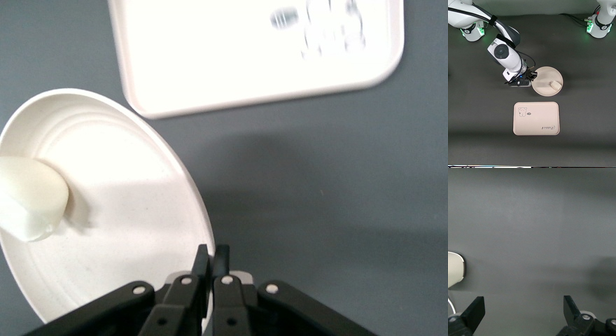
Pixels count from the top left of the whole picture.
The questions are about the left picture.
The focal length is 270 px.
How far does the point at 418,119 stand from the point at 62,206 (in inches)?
12.59

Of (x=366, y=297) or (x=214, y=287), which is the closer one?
(x=214, y=287)

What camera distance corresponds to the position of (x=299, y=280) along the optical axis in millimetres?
328

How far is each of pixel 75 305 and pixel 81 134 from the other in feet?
0.432

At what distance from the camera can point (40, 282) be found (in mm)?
207

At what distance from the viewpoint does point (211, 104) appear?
31.9 centimetres

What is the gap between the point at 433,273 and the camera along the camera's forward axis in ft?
0.921

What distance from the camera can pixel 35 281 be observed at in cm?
20.7

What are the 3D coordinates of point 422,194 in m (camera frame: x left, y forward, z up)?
(-0.199, 0.271, -0.026)

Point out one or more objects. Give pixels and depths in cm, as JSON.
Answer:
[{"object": "plate", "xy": [105, 210], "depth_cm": 18.6}]

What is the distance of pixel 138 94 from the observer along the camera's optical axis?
34.9 cm

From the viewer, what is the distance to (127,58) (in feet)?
1.127

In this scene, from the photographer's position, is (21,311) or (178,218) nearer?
(178,218)

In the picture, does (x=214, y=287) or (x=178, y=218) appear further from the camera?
(x=178, y=218)

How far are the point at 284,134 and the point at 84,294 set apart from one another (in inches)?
9.47

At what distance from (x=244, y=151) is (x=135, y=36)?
0.198m

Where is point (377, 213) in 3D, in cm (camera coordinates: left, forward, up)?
(-16.1, 28.7, -4.7)

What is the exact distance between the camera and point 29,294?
20.6cm
